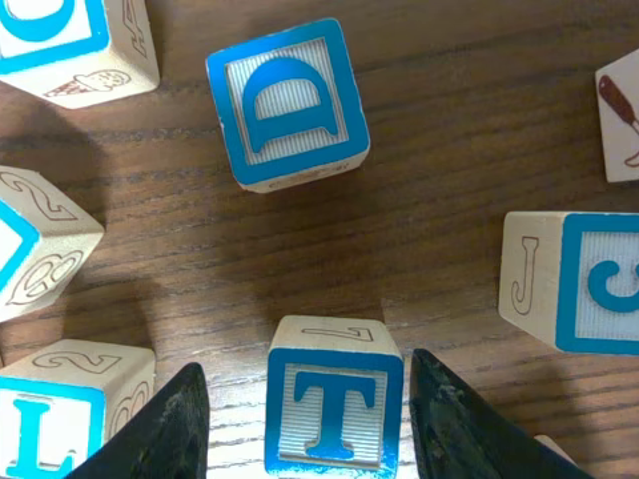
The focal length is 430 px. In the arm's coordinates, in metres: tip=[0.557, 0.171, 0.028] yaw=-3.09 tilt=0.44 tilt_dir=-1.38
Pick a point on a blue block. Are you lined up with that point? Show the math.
Blue block: at (334, 387)
Where the gripper would land: (295, 395)
Error right in the picture ≈ 0.009 m
Error up in the picture ≈ 0.002 m
Picture right, in the arm's axes = (cos(yaw), sin(yaw)) = (cos(-3.09), sin(-3.09)) = (-0.999, -0.052)
Picture up, in the arm's axes = (-sin(yaw), cos(yaw)) = (0.052, -0.999)
Move = error right × picture right + error up × picture up = 0.009 × (-0.999, -0.052) + 0.002 × (0.052, -0.999) = (-0.009, -0.002) m
New position = tip + move = (0.557, 0.171) + (-0.009, -0.002) = (0.548, 0.169) m
Length of the move = √((-0.009)² + (-0.002)²) = 0.009 m
Lined up (within 0.02 m)? 0.009 < 0.02, so yes
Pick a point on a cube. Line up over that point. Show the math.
Cube: at (281, 77)
Where the gripper would land: (295, 395)
Error right in the picture ≈ -0.002 m
Error up in the picture ≈ 0.068 m
Picture right, in the arm's axes = (cos(yaw), sin(yaw)) = (cos(-3.09), sin(-3.09)) = (-0.999, -0.052)
Picture up, in the arm's axes = (-sin(yaw), cos(yaw)) = (0.052, -0.999)
Move = error right × picture right + error up × picture up = -0.002 × (-0.999, -0.052) + 0.068 × (0.052, -0.999) = (0.006, -0.068) m
New position = tip + move = (0.557, 0.171) + (0.006, -0.068) = (0.563, 0.103) m
Length of the move = √(0.006² + (-0.068)²) = 0.068 m
Lined up already (within 0.02 m)? 0.068 ≥ 0.02, so no
